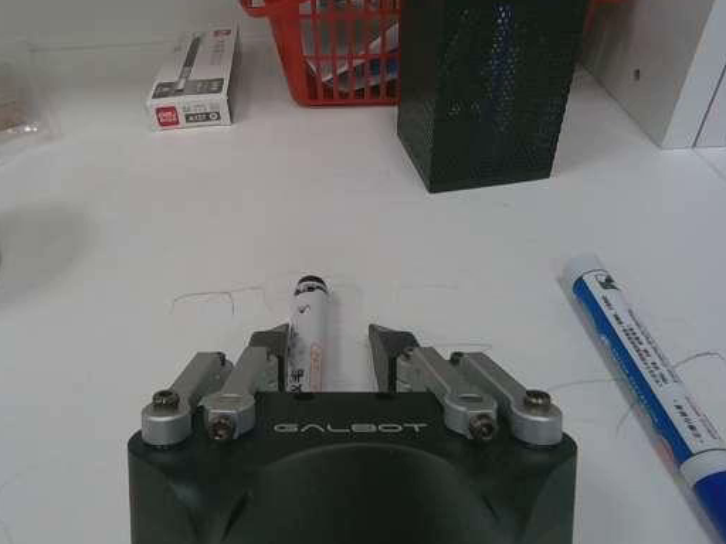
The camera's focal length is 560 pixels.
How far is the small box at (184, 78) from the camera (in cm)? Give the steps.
Actual size ≈ 5.8 cm
Endpoints: (155, 78), (230, 78)
Apparent size = 230 − 155 = 75 px
Depth = focal length × actual size ÷ apparent size = 560 × 5.8 ÷ 75 = 43.3 cm
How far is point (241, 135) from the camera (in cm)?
38.2
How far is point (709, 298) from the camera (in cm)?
23.5
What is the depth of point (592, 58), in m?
0.41
